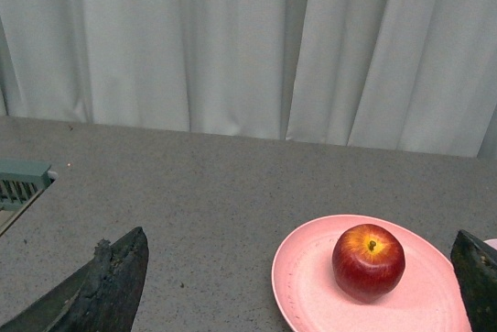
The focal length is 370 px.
Which half, bottom or top, does the apple at 368,255 occupy after the frame is given a three-quarter turn anticlockwise? -> bottom
Would a person facing the camera need to reach to their left to get the apple at 368,255? -> yes
